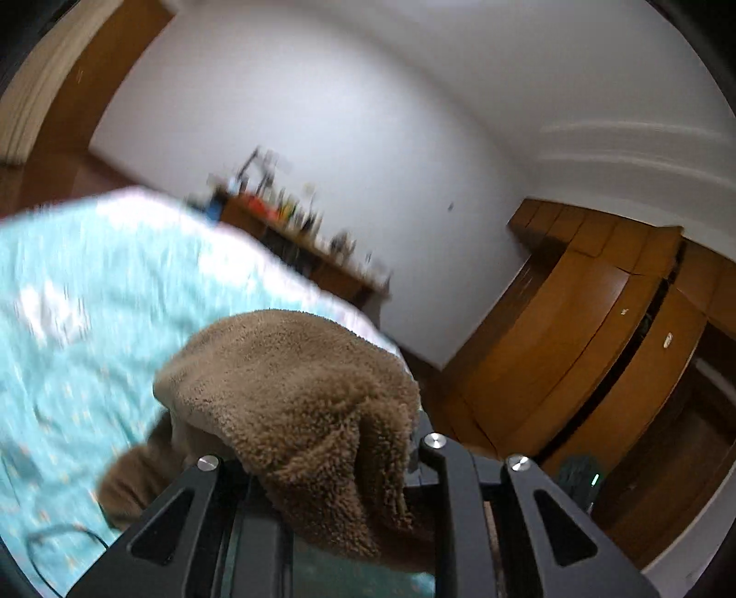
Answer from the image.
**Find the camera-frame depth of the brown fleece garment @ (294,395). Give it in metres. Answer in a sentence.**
Along the camera's viewing axis, the brown fleece garment @ (294,395) is 0.066 metres out.

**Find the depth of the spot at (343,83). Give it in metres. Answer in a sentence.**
Along the camera's viewing axis, the spot at (343,83) is 2.058 metres out.

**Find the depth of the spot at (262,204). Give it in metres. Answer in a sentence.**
Along the camera's viewing axis, the spot at (262,204) is 2.250 metres out.

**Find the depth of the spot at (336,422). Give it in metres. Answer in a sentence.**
Along the camera's viewing axis, the spot at (336,422) is 0.064 metres out.

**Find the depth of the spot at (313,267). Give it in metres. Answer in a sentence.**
Along the camera's viewing axis, the spot at (313,267) is 2.499 metres out.

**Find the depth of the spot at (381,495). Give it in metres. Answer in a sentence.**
Along the camera's viewing axis, the spot at (381,495) is 0.062 metres out.

